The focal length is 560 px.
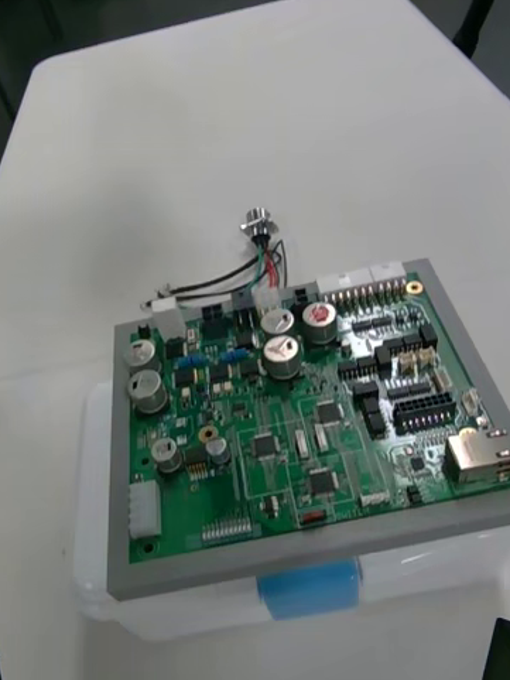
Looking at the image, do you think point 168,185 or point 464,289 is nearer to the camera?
point 464,289

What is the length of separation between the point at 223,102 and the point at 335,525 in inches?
31.00

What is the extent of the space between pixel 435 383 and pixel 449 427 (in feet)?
0.083

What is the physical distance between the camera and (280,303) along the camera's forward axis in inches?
12.41

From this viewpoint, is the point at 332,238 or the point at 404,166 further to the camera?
the point at 404,166

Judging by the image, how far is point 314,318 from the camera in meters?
0.294

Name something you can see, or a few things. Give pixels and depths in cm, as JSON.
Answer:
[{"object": "board", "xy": [319, 421], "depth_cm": 26.9}]

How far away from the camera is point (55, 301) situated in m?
0.601

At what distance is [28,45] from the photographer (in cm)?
369.8

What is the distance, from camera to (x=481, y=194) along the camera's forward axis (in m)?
0.619

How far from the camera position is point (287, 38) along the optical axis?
1.019 meters

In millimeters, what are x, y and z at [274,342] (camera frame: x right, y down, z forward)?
(10, 2, 286)

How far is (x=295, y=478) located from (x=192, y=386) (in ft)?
0.259

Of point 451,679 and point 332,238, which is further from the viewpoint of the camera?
point 332,238

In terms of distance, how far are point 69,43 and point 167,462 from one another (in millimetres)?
4061

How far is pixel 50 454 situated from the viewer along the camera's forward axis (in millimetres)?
459

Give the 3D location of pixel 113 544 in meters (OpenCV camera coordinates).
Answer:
(-0.063, 0.092, 0.243)

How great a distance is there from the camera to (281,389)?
0.941 feet
